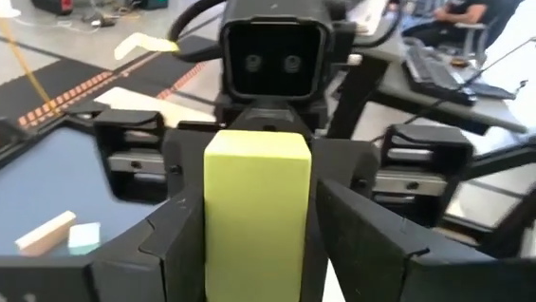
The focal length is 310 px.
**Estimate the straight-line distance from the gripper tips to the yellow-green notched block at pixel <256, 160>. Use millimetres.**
27

